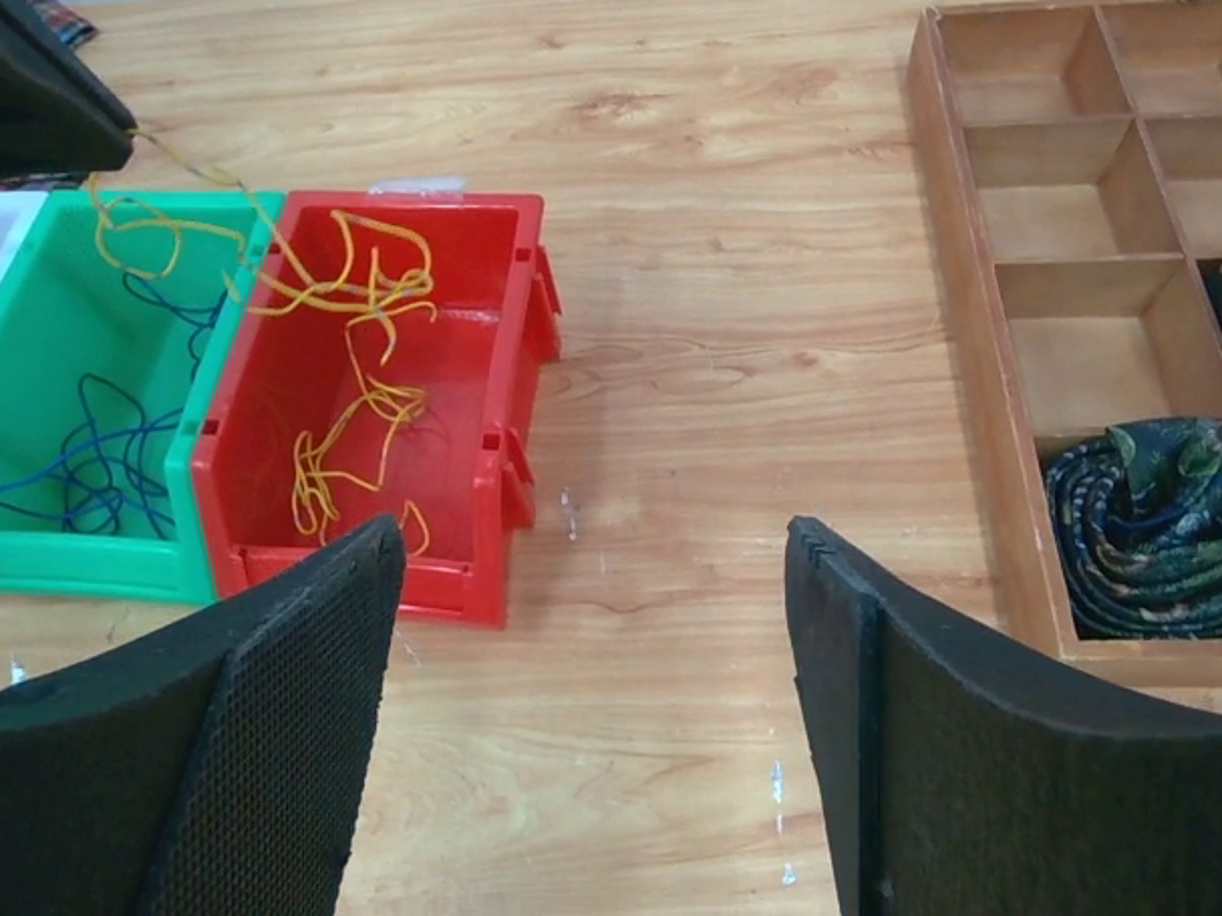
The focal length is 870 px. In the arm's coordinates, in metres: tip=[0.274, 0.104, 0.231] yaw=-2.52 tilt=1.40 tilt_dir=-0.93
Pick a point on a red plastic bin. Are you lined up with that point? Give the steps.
Red plastic bin: at (457, 584)
Spot straight below the gripper: (673, 761)
Gap right in the picture ≈ -0.080 m
Gap up in the picture ≈ 0.060 m
Picture right, in the arm's axes = (cos(yaw), sin(yaw)) = (cos(-2.52), sin(-2.52)) = (-0.813, -0.582)
Picture up, in the arm's axes = (-sin(yaw), cos(yaw)) = (0.582, -0.813)
Move = gap right × picture right + gap up × picture up = -0.080 × (-0.813, -0.582) + 0.060 × (0.582, -0.813) = (0.100, -0.002) m
New position = tip + move = (0.274, 0.104) + (0.100, -0.002) = (0.374, 0.102) m
Distance to move = √(0.100² + (-0.002)²) = 0.100 m
Lined up (within 0.02 m)? 0.100 ≥ 0.02, so no
